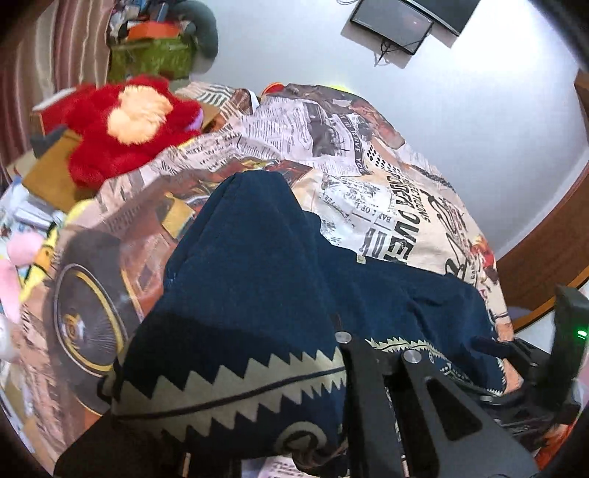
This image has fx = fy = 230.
Query: What distance separates the newspaper-and-car print bedspread at (368,154) from the camera, in cm?
Result: Approximately 51.1 cm.
Query: ok so the red plush toy at (124,124) and the spot at (291,130), which one is further away from the camera in this shot
Result: The spot at (291,130).
Query: What's the z-distance of the spot at (364,71) from the camera, in cm?
Result: Approximately 102.2 cm.
Query: I need the actual distance from the spot at (204,111) to the newspaper-and-car print bedspread at (368,154), not the on-screen one. [cm]
Result: Approximately 46.9 cm.
Query: From this vantage point, how far off is the spot at (204,111), in cm?
Result: Approximately 54.2 cm.
Query: Let me know the depth of the spot at (419,218). [cm]
Result: Approximately 34.2 cm.
